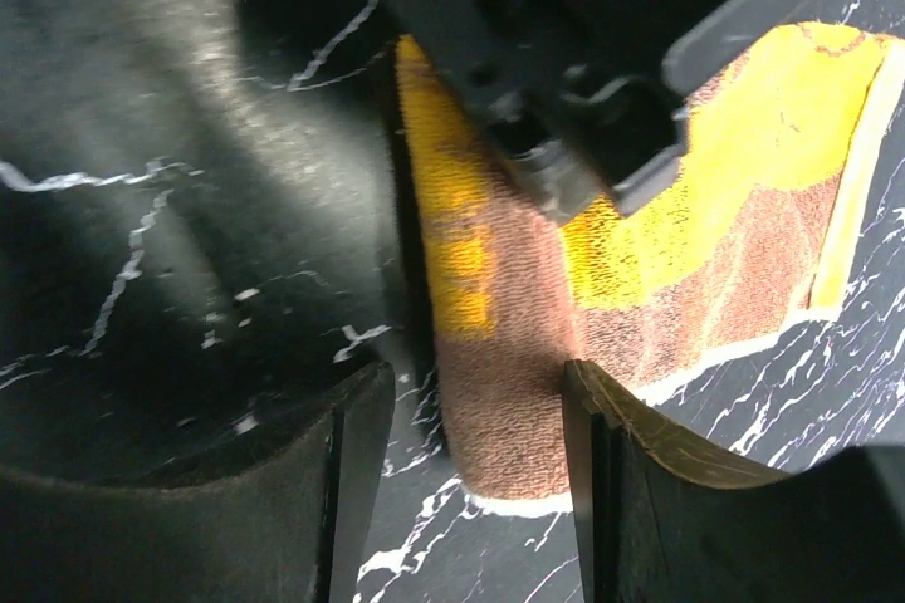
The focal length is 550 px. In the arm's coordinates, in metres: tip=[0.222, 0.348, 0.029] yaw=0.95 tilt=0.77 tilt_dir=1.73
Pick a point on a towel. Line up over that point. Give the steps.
Towel: at (661, 292)
Going straight down, the gripper lands at: (474, 369)
Offset right in the image ~ 0.078 m
Offset up in the image ~ 0.006 m
Image right, in the arm's axes = (cos(yaw), sin(yaw)) = (cos(0.95), sin(0.95)) = (0.582, 0.813)
Image up, in the arm's axes = (-sin(yaw), cos(yaw)) = (-0.813, 0.582)
Move = offset right * image right + offset up * image up = 0.078 * (0.582, 0.813) + 0.006 * (-0.813, 0.582) = (0.041, 0.067) m
Goal = tip + move = (0.222, 0.348) + (0.041, 0.067) = (0.263, 0.415) m
Length of the move = sqrt(0.041**2 + 0.067**2) = 0.079 m
Lined up to begin with (within 0.02 m)? 0.079 >= 0.02, so no
